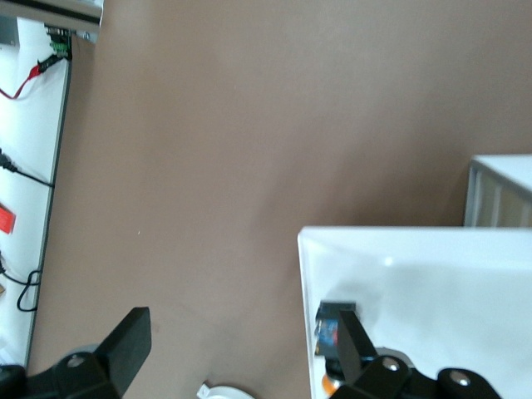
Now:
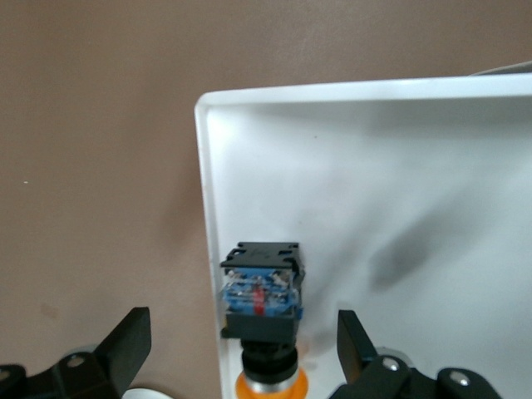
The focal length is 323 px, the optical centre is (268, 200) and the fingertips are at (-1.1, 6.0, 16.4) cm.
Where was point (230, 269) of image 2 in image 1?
[320, 319]
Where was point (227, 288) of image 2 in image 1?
[318, 331]
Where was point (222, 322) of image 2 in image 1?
[314, 348]
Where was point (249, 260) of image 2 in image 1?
[330, 315]
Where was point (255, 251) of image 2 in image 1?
[332, 308]
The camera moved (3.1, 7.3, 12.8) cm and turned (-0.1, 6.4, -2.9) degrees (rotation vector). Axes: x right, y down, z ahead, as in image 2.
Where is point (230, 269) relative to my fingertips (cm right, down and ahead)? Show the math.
In image 1: (320, 319)
Lens distortion: small
Corrected for the turn = (320, 319) rotated by (0.1, -6.4, 2.9) degrees = (278, 319)
Parallax in y = 319 - 269 = 50 px
Pixels from centre = 319 - 200 = 119 px
Depth = (focal length * move down - pixels from centre * move ahead) / parallax = (323 * 7.3 - 119 * 12.8) / 50 = (2357.9 - 1523.2) / 50 = 834.7 / 50 = 16.7 cm
Right of the camera = (x - centre x) * depth / focal length = (230 - 268) * 16.7 / 323 = -2.0 cm
Down from the camera = (y - centre y) * depth / focal length = (269 - 200) * 16.7 / 323 = 3.6 cm
From the fingertips = (right, down, depth) - fingertips = (-2.0, 3.6, 16.7) - (-1.1, 6.0, 16.4) = (-0.9, -2.4, 0.3) cm
Would closing now pinch that exact spot? no
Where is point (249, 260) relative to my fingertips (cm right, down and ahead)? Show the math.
In image 1: (330, 315)
Lens distortion: small
Corrected for the turn = (330, 315) rotated by (0.1, -6.4, 2.9) degrees = (287, 315)
Parallax in y = 315 - 260 = 55 px
Pixels from centre = 315 - 200 = 115 px
Depth = (focal length * move down - pixels from centre * move ahead) / parallax = (323 * 7.3 - 115 * 12.8) / 55 = (2357.9 - 1472) / 55 = 885.9 / 55 = 16.1 cm
Right of the camera = (x - centre x) * depth / focal length = (249 - 268) * 16.1 / 323 = -0.9 cm
Down from the camera = (y - centre y) * depth / focal length = (260 - 200) * 16.1 / 323 = 3.0 cm
From the fingertips = (right, down, depth) - fingertips = (-0.9, 3.0, 16.1) - (-1.1, 6.0, 16.4) = (0.2, -3.0, -0.3) cm
Would closing now pinch that exact spot? no
